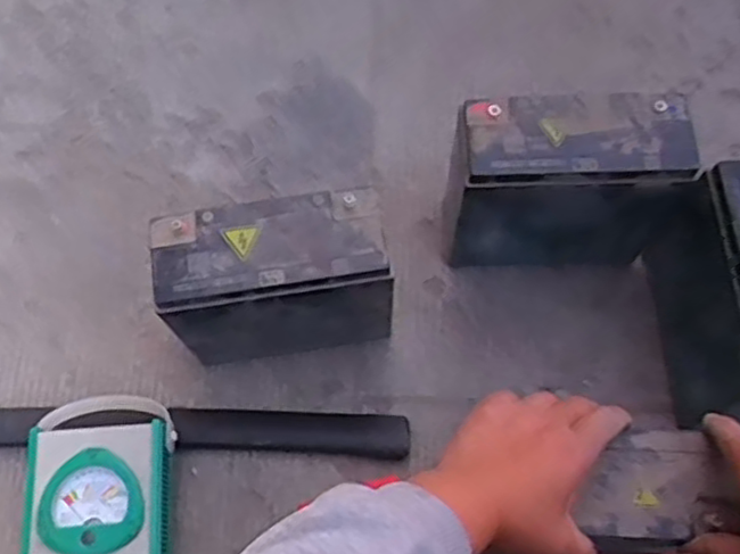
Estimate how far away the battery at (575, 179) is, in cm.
66.5
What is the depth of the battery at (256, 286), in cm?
62.1
